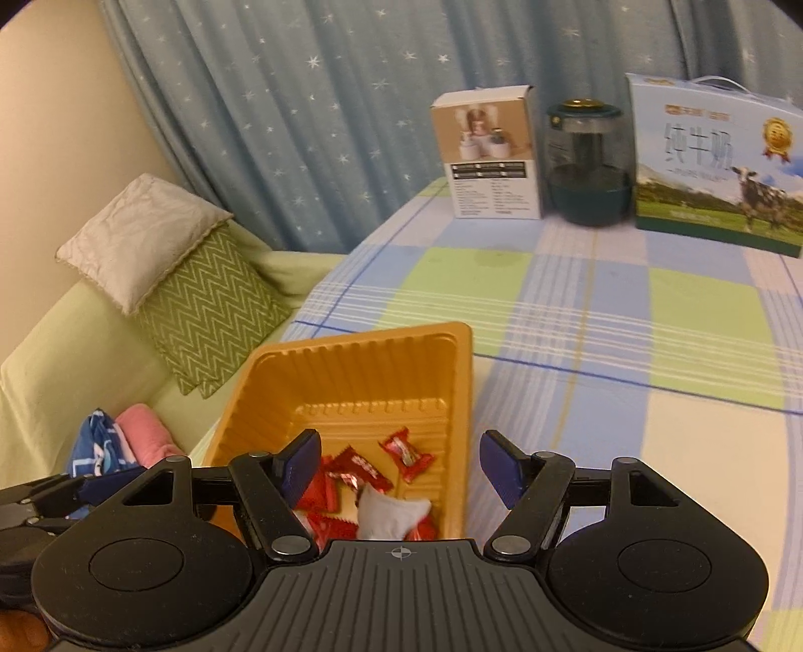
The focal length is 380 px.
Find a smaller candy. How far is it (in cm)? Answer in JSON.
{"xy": [411, 463], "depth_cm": 28.3}
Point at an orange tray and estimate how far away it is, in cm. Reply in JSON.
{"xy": [358, 388], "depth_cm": 34.8}
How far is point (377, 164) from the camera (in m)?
0.84
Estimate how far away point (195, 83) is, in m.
0.83
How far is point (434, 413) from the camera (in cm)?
32.4
